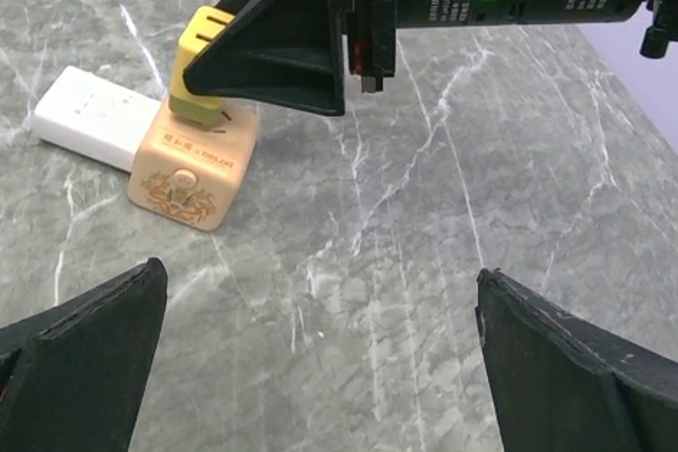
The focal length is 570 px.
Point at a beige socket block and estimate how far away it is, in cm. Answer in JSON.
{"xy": [189, 166], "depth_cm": 30.0}
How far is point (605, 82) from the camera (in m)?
0.739
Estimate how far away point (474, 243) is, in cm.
45.0
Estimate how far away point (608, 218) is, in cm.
55.9
